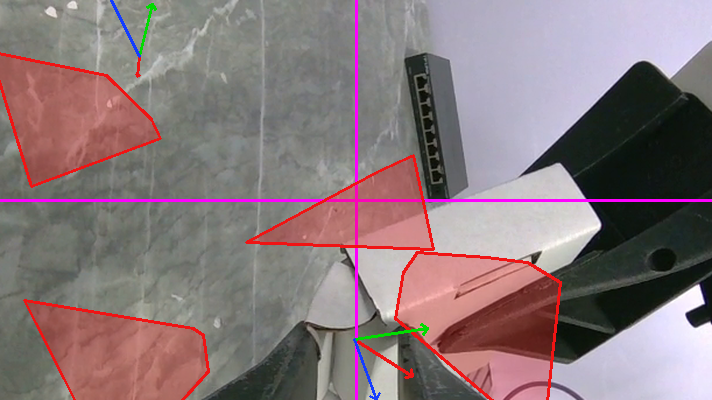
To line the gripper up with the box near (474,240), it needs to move 3.2 cm right.
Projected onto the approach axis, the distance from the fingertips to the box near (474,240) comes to 1.9 cm.
